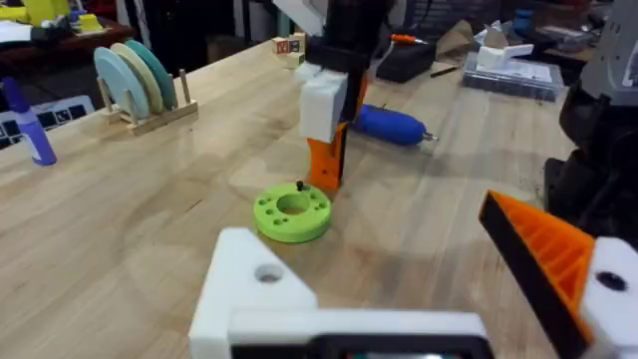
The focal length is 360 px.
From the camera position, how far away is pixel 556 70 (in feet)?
2.65

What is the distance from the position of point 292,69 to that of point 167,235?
0.56 meters

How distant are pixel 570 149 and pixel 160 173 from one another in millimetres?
633

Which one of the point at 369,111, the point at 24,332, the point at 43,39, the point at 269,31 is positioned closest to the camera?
the point at 24,332

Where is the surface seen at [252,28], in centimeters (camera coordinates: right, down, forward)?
(-49.7, -121.1, 284.2)

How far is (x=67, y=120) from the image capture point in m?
1.39

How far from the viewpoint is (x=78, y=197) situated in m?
0.44

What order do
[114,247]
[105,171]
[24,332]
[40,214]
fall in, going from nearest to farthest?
[24,332] < [114,247] < [40,214] < [105,171]

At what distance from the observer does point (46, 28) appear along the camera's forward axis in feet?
3.88

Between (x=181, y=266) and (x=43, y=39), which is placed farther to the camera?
(x=43, y=39)

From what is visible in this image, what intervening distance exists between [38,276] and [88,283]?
5.0 cm

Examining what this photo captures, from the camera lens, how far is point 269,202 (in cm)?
41.3

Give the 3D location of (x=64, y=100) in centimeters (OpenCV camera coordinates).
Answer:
(-94.2, -31.0, 135.7)

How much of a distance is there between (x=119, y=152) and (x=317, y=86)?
1.140ft

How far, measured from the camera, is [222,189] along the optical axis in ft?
1.52

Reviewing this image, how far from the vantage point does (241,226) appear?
408 mm

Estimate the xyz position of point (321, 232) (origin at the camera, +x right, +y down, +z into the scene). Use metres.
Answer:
(0.006, 0.054, 0.397)

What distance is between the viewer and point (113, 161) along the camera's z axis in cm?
50.4

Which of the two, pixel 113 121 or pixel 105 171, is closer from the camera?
pixel 105 171

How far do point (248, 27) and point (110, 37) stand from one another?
1567 mm

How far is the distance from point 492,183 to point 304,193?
0.881 feet

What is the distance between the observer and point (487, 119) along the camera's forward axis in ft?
2.20

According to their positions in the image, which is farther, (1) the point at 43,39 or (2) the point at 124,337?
(1) the point at 43,39
